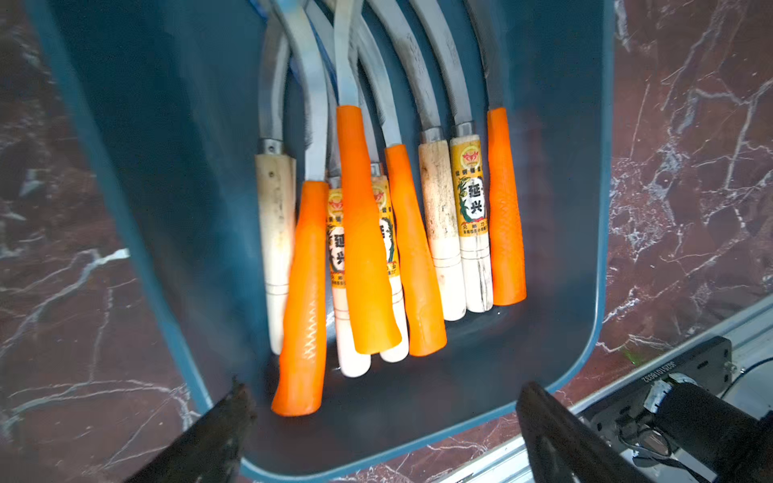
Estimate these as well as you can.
Seen from the wrist camera, the orange sickle handle near (508, 270) is offset from the fingertips by 0.100 m right.
Relative to the jaws, the side-to-side position of the dark teal tray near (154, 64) is 0.123 m left.
Measured along the approach axis, the fingertips are short of the orange sickle handle near (508, 270) by 0.125 m.
Viewed through the wrist-mounted camera, the dark teal tray is displaced vertically from the gripper's boresight by 0.101 m up.
The dark teal tray lies ahead of the gripper tips, along the gripper axis, by 0.105 m.
